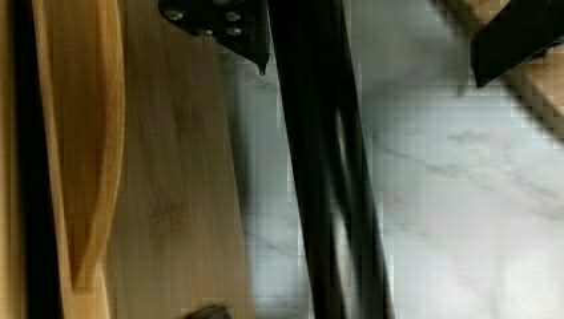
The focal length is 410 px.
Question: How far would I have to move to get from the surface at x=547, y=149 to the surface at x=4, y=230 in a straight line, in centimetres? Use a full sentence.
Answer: The distance of the surface at x=547, y=149 from the surface at x=4, y=230 is about 20 centimeters.

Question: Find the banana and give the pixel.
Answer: I can't see the banana here.

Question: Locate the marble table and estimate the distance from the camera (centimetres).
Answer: x=459, y=200, 19 centimeters

